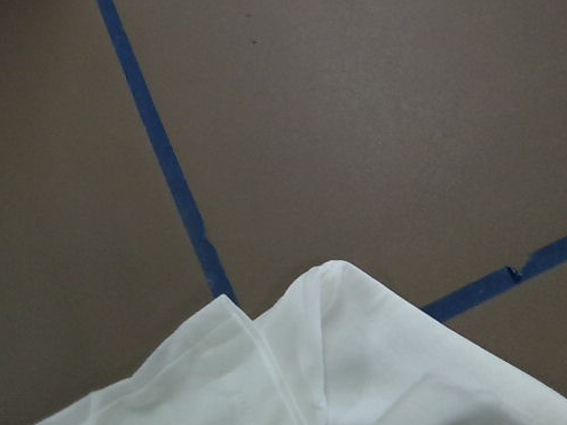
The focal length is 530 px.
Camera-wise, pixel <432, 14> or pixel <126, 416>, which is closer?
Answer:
Of pixel <126, 416> and pixel <432, 14>, the one nearer the lens is pixel <126, 416>.
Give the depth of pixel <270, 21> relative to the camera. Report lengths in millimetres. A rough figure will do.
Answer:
The camera depth at pixel <270, 21> is 320 mm.
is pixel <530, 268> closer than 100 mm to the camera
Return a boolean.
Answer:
False
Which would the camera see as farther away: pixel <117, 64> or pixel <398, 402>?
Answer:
Ranking pixel <117, 64> and pixel <398, 402> by depth, the farther comes out as pixel <117, 64>.
